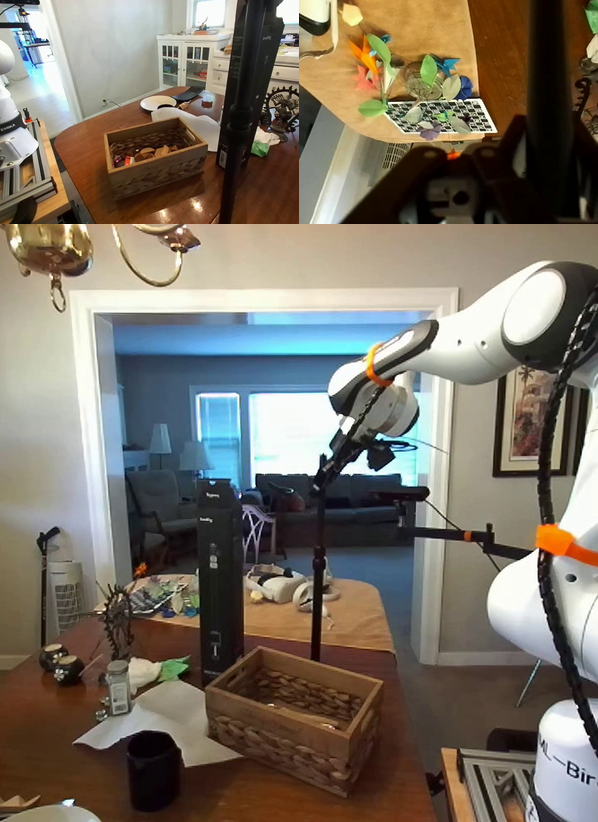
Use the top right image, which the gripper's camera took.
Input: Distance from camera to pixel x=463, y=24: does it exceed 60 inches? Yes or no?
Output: no
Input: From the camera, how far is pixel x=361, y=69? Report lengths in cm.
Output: 84 centimetres
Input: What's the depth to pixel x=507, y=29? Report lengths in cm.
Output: 72 centimetres
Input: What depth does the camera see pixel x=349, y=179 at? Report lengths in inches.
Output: 75 inches
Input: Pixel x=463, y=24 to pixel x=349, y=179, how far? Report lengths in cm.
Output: 138 centimetres
